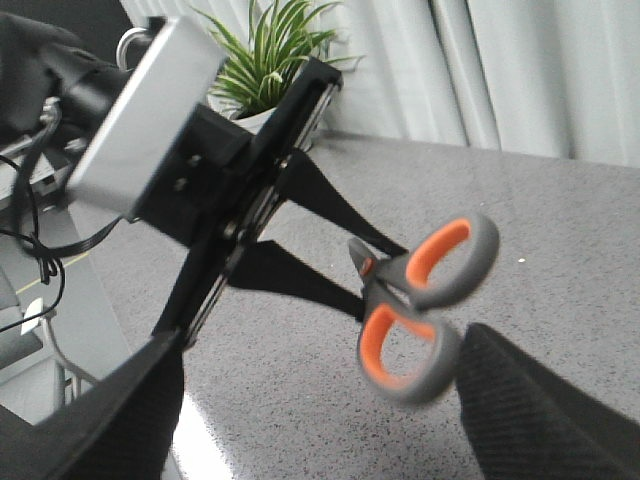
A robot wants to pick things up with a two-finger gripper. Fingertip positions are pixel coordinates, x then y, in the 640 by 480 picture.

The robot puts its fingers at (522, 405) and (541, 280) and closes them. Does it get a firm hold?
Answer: No

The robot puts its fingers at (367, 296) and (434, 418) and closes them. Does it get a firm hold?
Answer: No

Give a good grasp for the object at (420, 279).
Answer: [[352, 387], [500, 266]]

